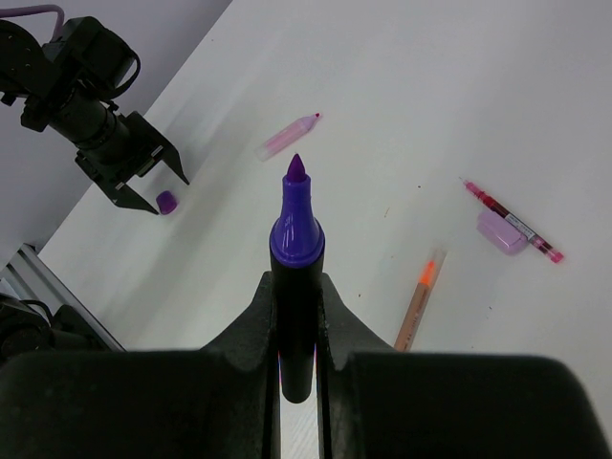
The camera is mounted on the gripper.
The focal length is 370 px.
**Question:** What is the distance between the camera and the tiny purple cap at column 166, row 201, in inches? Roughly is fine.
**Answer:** 22 in.

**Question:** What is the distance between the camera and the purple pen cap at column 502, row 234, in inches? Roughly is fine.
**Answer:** 13 in.

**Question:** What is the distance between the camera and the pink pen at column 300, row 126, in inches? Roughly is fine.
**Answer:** 20 in.

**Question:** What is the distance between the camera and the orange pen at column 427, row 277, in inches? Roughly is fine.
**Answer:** 14 in.

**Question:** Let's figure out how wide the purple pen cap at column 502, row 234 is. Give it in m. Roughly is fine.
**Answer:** 0.02 m.

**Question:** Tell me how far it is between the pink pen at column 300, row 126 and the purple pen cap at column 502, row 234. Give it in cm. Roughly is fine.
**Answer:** 29 cm.

